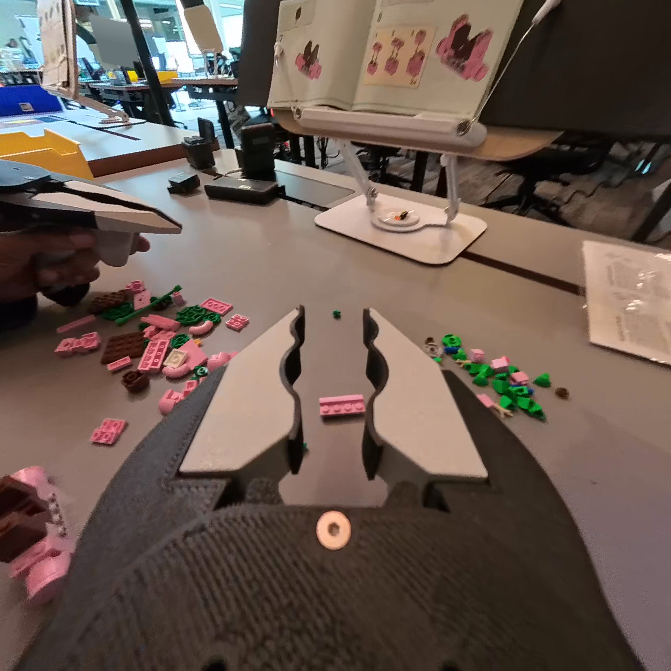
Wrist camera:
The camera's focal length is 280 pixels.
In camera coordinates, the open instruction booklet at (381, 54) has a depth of 0.269 m.
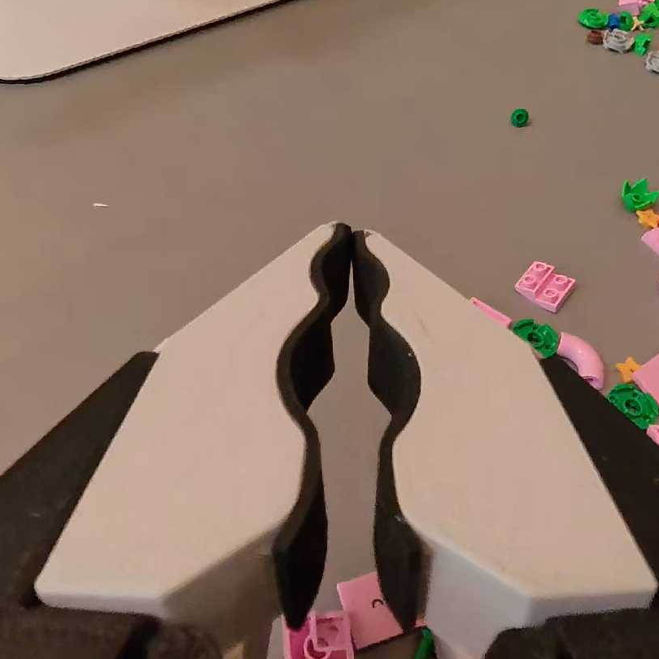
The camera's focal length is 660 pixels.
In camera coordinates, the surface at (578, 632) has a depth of 0.062 m.
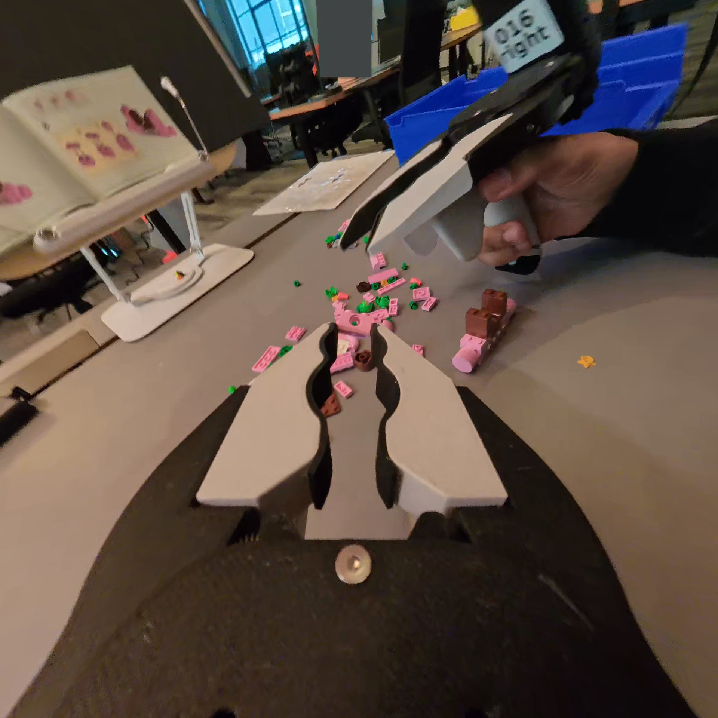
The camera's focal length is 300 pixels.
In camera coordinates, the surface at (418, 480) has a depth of 0.068 m.
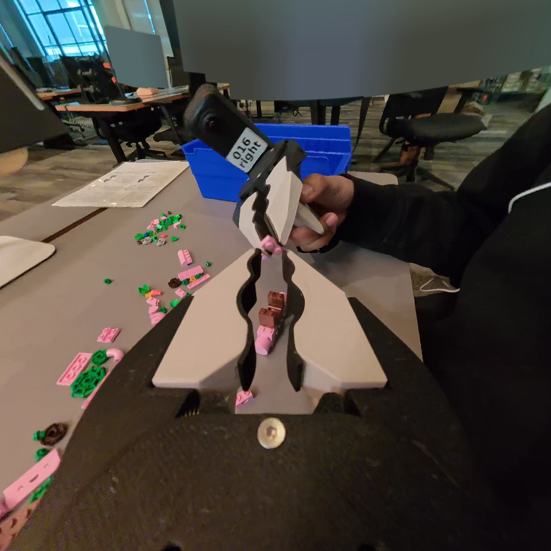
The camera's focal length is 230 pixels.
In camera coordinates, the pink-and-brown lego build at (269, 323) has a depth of 0.227 m.
